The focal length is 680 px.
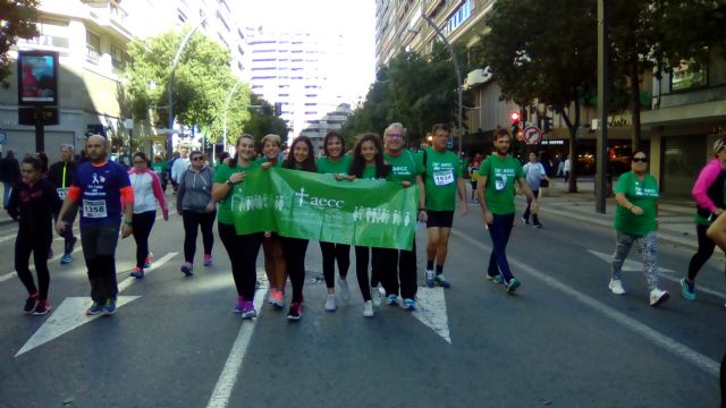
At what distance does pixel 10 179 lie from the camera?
1884 centimetres

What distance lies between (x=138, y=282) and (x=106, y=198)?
2.26 m

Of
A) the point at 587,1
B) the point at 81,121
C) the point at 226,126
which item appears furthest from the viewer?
the point at 226,126

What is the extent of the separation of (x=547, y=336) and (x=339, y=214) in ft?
7.58

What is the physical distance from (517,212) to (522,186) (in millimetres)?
13324

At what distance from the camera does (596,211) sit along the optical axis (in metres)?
19.6

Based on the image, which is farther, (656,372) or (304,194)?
(304,194)

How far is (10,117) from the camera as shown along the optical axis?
122ft

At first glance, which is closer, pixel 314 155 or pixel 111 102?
pixel 314 155

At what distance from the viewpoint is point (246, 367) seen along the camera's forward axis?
16.5ft

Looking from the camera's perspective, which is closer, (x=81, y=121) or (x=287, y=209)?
(x=287, y=209)

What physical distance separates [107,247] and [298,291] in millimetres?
1884

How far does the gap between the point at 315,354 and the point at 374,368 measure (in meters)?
0.59

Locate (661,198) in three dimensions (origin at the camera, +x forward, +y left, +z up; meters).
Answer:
(26.20, -11.57, 0.20)

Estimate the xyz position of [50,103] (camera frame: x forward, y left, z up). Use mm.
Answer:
(19422, 8963, 2879)

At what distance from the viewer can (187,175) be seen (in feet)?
31.6

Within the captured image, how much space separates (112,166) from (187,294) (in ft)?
6.06

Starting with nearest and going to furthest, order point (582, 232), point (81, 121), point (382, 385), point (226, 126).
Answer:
point (382, 385)
point (582, 232)
point (81, 121)
point (226, 126)

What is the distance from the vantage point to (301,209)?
6785mm

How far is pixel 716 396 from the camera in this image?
4465 millimetres

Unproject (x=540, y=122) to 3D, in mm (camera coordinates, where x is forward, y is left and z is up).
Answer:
(38031, -9970, 4555)

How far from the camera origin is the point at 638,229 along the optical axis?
7379mm

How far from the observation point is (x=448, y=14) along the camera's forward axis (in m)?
62.7
